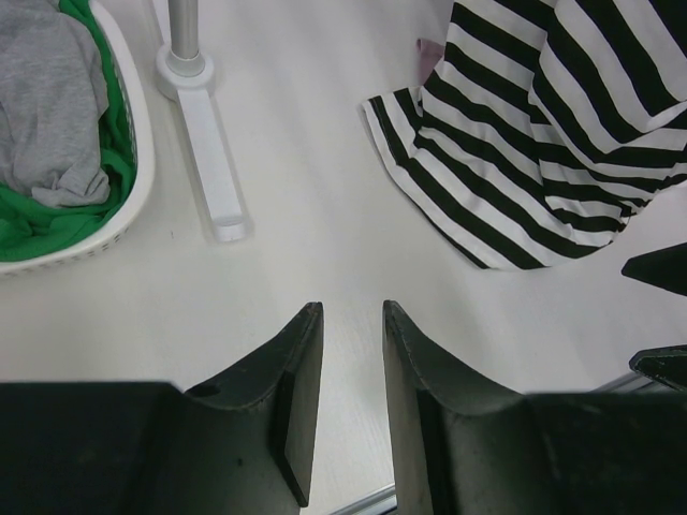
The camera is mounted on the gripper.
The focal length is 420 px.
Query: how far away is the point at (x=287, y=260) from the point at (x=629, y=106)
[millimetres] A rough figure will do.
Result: 326 millimetres
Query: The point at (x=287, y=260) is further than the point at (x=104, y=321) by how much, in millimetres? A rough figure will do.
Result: 62 millimetres
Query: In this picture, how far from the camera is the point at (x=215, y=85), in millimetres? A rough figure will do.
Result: 444 millimetres
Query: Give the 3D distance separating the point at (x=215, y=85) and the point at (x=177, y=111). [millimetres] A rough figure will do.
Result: 52 millimetres
